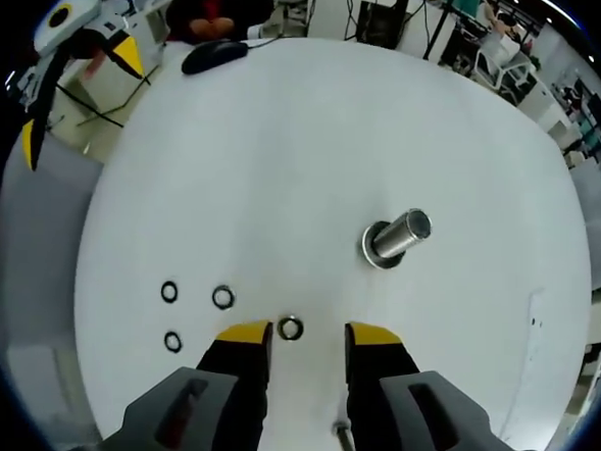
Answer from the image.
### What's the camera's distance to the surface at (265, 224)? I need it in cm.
Close to 17.0 centimeters.

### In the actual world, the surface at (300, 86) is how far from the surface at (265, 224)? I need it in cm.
About 18.3 centimeters apart.

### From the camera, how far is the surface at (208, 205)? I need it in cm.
It's about 17.4 centimeters away.

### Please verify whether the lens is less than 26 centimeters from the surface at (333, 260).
Yes.

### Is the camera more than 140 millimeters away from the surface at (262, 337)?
No.

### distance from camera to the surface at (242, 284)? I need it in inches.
6.1 inches.

